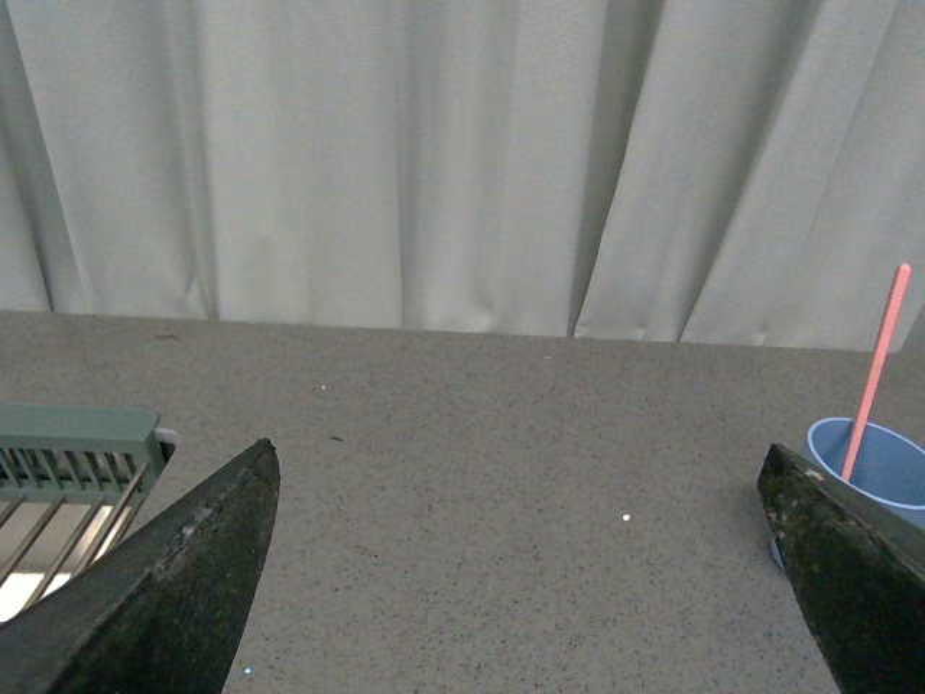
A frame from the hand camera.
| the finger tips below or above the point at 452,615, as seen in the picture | Above. |
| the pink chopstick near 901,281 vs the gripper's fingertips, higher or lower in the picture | Higher. |
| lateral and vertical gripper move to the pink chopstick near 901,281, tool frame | Right: 26 cm, then down: 7 cm. |
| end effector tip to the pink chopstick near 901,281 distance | 36 cm. |
